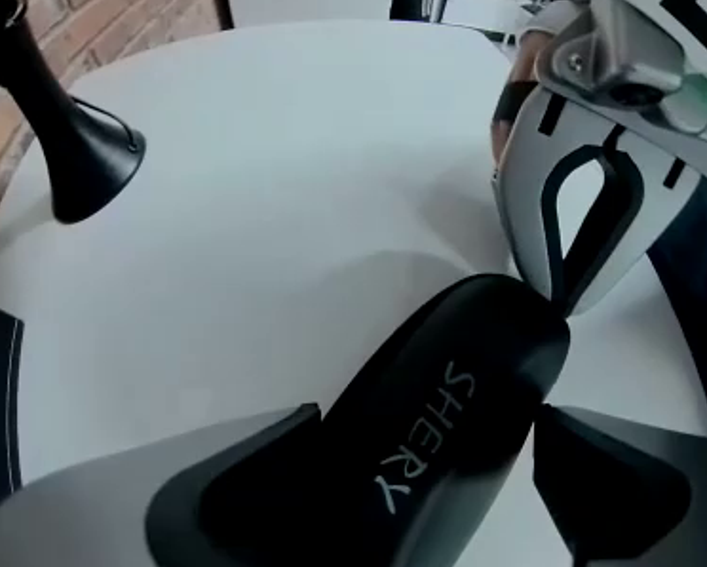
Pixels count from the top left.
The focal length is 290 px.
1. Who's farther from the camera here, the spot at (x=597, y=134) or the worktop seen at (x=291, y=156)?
the worktop seen at (x=291, y=156)
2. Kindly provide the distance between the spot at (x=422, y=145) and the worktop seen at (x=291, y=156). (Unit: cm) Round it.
10 cm
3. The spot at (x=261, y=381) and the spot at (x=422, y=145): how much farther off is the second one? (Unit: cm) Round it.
6 cm
